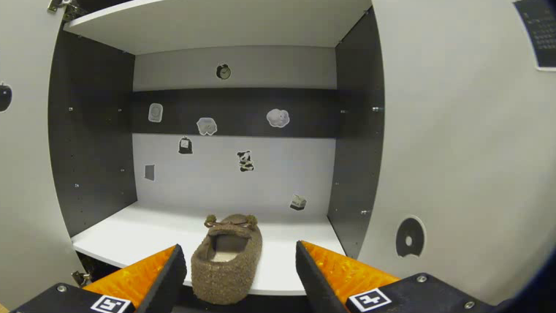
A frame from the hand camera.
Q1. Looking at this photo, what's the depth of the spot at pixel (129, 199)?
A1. about 51.2 cm

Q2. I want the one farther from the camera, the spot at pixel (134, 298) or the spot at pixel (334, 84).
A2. the spot at pixel (334, 84)

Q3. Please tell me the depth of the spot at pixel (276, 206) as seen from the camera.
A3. about 56.1 cm

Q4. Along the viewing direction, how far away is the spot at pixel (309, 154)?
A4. about 53.6 cm

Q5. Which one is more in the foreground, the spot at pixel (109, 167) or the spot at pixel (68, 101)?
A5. the spot at pixel (68, 101)

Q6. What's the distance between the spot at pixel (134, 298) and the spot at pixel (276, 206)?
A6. about 49.4 cm

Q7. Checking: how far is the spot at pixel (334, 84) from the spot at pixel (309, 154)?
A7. about 19.2 cm

